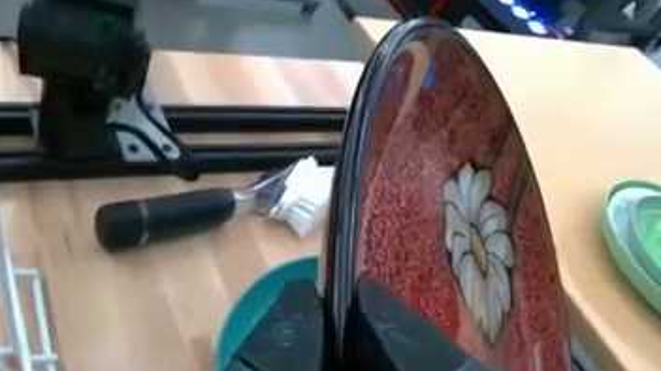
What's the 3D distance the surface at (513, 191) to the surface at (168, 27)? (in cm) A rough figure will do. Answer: Best guess: 192 centimetres.
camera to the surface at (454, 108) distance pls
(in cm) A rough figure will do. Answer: Around 20 centimetres.
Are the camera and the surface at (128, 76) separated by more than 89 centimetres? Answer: no
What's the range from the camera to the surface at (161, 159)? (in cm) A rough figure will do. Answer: Roughly 51 centimetres.
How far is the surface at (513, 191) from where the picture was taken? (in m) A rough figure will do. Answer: It's 0.22 metres away.
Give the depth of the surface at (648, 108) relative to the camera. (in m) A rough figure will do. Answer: It's 1.14 metres away.
